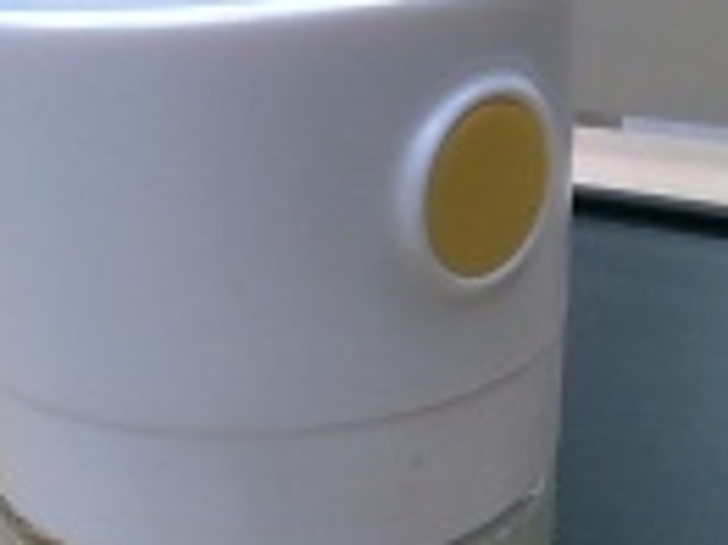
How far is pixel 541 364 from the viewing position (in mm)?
126

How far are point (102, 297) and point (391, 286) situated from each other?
0.085ft

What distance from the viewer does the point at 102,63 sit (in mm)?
100

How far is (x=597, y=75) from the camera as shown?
71.54 inches

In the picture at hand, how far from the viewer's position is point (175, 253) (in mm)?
105

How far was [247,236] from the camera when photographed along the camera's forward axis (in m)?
0.105

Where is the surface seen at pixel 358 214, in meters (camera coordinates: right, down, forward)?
(-0.001, -0.005, 0.106)

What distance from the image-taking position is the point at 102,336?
10.9cm

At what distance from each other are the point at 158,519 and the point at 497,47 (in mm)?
54

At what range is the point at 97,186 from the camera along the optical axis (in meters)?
0.104

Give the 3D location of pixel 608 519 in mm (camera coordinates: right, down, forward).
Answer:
(51, 53, 263)

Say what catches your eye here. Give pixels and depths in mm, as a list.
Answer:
- smooth white plastic cap [247, 241]: 105 mm

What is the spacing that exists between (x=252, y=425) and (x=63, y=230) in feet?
0.082

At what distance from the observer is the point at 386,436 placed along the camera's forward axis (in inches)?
4.52

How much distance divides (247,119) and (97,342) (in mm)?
26
